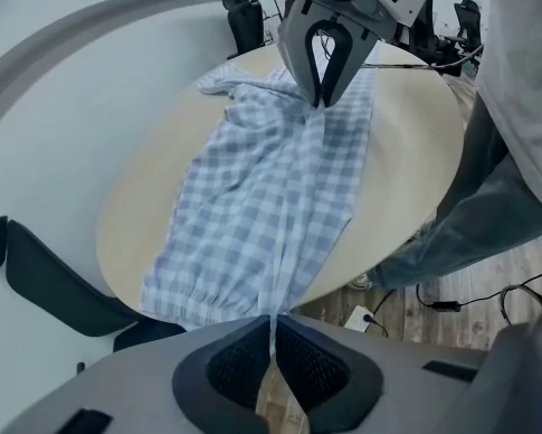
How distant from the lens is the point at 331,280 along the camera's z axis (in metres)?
0.117

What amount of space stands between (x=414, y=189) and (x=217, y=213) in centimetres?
19.3

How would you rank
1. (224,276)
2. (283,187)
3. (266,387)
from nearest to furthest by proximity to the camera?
(224,276), (283,187), (266,387)

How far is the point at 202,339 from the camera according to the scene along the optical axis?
0.064m

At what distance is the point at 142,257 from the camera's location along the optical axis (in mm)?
204

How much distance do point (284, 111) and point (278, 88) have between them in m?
0.067

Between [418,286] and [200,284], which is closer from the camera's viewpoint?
[200,284]

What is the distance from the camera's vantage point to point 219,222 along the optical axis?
17.1 centimetres

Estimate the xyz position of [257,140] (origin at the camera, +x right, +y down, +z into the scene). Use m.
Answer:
(-0.017, -0.095, 0.202)

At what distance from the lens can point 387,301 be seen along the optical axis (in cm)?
64.7

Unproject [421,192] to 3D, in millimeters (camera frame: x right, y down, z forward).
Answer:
(133, -24, 121)

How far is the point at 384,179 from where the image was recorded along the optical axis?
13.9 centimetres

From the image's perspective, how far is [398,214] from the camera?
121mm

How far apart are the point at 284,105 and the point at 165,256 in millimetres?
249

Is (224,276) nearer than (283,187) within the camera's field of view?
Yes

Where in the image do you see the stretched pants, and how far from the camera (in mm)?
(272,170), 180 mm

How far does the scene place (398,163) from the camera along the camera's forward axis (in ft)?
0.463

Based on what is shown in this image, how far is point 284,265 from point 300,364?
0.075m
